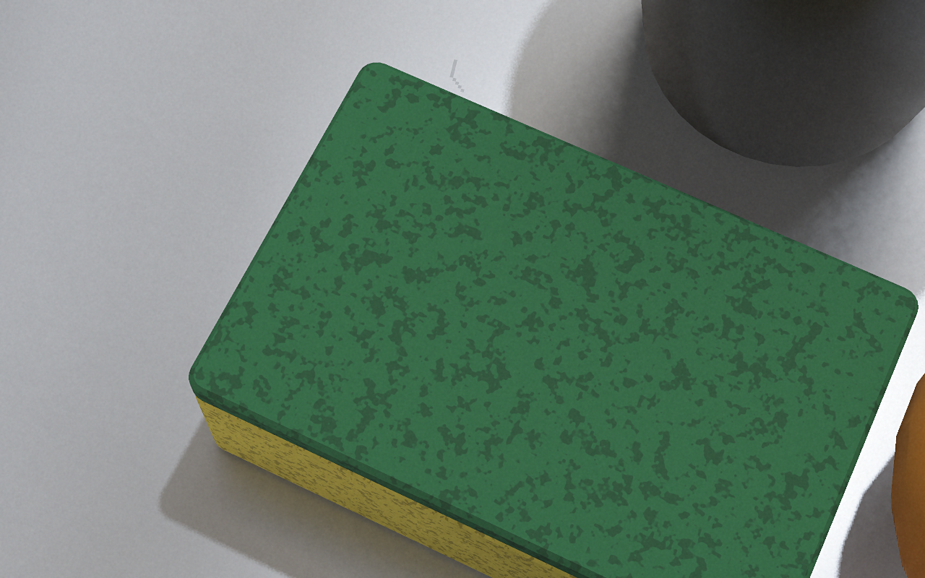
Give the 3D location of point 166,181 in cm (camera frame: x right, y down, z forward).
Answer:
(-6.1, -2.2, 34.9)

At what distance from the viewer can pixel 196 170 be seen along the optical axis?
350mm

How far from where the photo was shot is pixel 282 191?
34.9 cm

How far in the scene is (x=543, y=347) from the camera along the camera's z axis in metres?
0.297

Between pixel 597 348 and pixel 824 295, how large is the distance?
42mm

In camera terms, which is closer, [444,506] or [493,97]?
[444,506]

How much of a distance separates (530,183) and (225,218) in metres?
0.072

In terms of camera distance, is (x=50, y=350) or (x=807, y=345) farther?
(x=50, y=350)

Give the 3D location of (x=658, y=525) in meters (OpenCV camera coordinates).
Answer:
(0.033, 0.040, 0.285)

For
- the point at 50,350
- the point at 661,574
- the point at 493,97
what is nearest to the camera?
the point at 661,574

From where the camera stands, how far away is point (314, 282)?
0.987 feet

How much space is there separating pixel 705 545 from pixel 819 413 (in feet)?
0.102

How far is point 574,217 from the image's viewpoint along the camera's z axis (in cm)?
30.6

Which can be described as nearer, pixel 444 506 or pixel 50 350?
pixel 444 506

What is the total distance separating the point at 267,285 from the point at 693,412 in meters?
0.078

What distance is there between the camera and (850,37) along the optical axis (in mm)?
283

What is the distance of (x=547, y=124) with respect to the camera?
0.355 metres

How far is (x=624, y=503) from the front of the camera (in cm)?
28.7

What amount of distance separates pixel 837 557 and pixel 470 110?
10.9 cm

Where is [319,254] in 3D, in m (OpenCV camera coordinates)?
(-0.026, -0.006, 0.303)

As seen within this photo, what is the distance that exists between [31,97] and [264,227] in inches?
2.28

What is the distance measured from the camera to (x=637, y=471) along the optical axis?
0.289 meters

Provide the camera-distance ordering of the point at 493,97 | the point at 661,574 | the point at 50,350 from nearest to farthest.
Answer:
the point at 661,574 < the point at 50,350 < the point at 493,97
